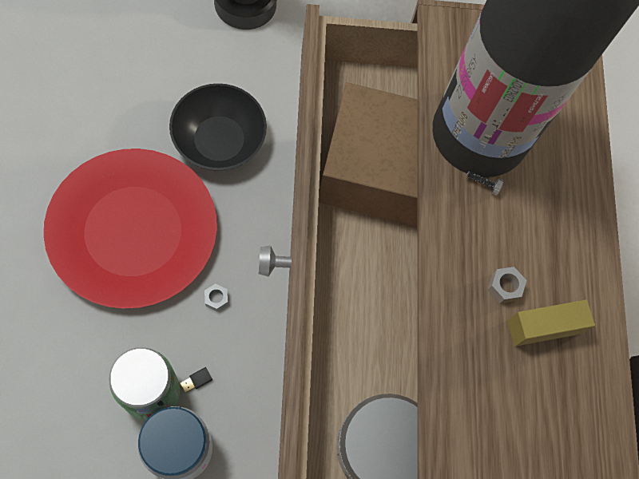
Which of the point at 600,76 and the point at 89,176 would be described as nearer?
the point at 600,76

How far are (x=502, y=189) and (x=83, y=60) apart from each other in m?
0.59

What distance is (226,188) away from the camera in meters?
0.98

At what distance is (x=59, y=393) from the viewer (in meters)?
0.88

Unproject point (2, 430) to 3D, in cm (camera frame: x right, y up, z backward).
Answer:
(-33.9, -20.5, -86.3)

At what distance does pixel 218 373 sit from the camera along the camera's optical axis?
902 millimetres

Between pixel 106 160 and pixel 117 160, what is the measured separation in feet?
0.04

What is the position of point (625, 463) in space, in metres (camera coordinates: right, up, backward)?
(0.238, -0.175, -0.628)

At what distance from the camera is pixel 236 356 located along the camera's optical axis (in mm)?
910

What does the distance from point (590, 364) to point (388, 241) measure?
216 millimetres

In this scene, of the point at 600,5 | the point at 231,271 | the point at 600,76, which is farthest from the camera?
the point at 231,271

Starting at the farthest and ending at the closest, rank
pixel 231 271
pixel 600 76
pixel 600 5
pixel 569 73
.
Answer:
pixel 231 271, pixel 600 76, pixel 569 73, pixel 600 5

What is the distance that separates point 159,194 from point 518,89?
20.49 inches

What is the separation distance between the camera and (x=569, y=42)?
0.51 metres

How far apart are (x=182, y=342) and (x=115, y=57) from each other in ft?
1.25

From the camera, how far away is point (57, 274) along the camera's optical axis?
0.90 metres

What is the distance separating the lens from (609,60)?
1083mm

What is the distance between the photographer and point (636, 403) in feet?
2.41

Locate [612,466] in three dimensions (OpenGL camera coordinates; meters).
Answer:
(0.228, -0.177, -0.627)

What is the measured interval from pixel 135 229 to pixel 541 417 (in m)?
0.52

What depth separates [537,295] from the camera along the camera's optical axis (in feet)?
2.19

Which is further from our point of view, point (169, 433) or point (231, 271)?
point (231, 271)

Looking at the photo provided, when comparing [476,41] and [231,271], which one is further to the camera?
[231,271]
